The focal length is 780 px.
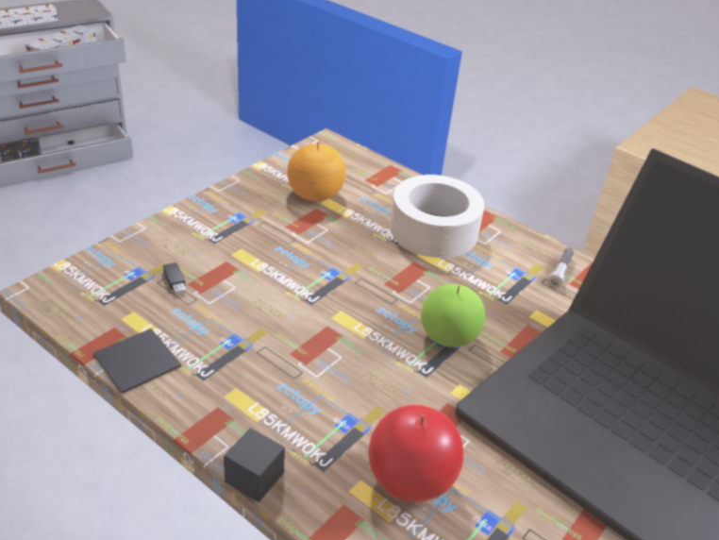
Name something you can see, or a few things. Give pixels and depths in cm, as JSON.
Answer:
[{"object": "tile", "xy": [137, 360], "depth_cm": 77.7}, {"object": "bolt", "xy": [560, 269], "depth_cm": 92.9}, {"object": "USB stick", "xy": [175, 278], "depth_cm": 86.9}]

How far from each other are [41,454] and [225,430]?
122.1 centimetres

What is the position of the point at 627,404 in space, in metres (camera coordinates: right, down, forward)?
(0.263, 0.132, 0.770)

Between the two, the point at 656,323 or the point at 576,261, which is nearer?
the point at 656,323

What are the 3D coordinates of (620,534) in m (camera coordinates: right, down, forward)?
(0.221, 0.224, 0.666)

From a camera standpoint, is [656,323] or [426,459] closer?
[426,459]

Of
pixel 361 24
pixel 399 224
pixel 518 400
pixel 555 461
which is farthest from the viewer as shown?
pixel 361 24

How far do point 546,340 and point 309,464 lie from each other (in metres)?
0.30

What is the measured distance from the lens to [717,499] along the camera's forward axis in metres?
0.69

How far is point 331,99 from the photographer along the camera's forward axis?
265.4cm

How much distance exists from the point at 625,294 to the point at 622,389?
0.11 m

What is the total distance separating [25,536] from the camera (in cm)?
159.8

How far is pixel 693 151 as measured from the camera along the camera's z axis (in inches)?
84.32

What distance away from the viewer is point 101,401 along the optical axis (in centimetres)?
188.8

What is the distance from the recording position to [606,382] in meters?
0.79

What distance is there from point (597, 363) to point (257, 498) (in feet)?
1.24

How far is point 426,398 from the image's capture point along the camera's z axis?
30.40 inches

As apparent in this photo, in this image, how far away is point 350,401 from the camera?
2.498ft
